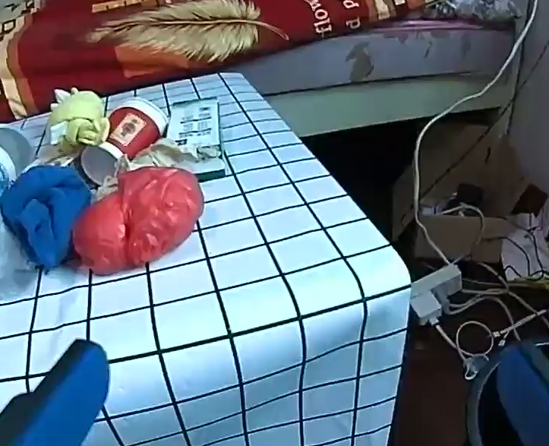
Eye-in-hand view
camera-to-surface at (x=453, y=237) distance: 36 inches
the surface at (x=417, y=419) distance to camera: 26 inches
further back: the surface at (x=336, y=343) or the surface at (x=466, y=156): the surface at (x=466, y=156)
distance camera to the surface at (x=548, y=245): 37 inches
